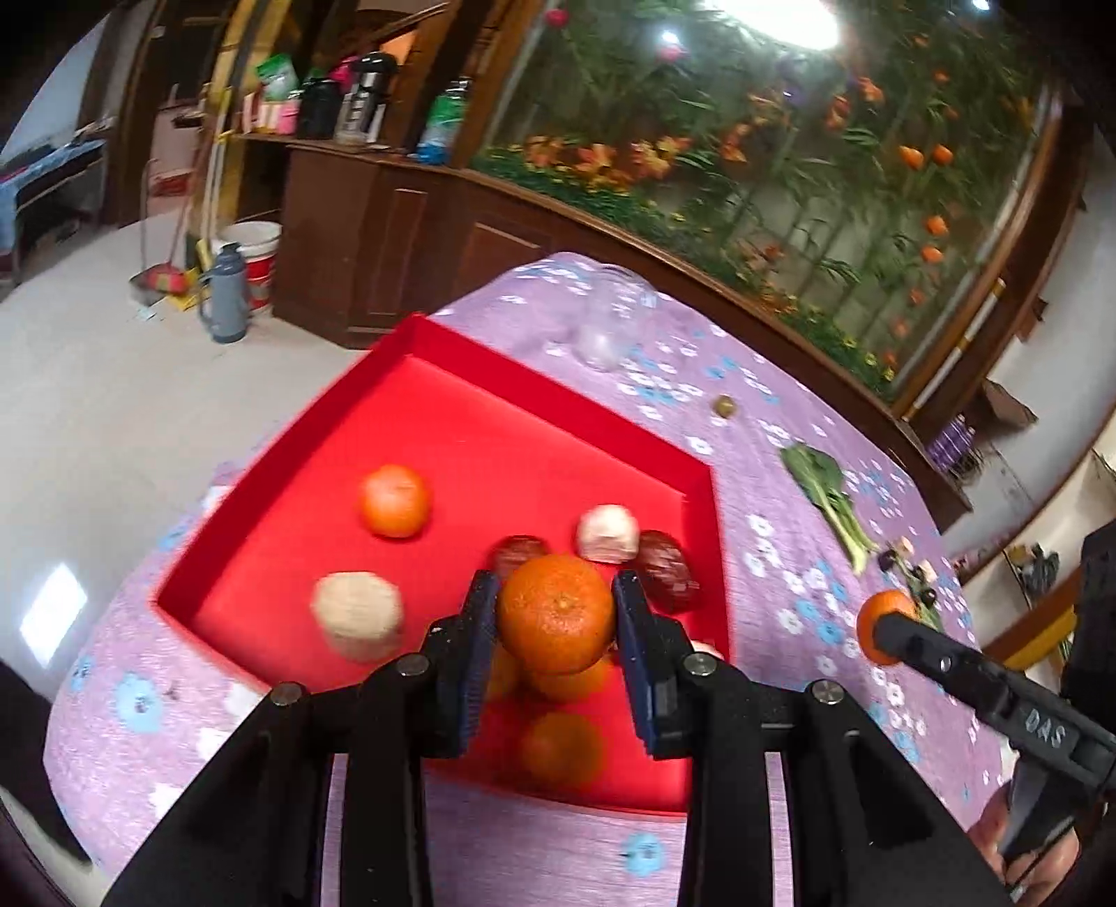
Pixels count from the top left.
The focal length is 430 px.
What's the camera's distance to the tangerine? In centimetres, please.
10.5

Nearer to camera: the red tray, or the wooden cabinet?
red tray

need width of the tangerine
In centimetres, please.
3.3

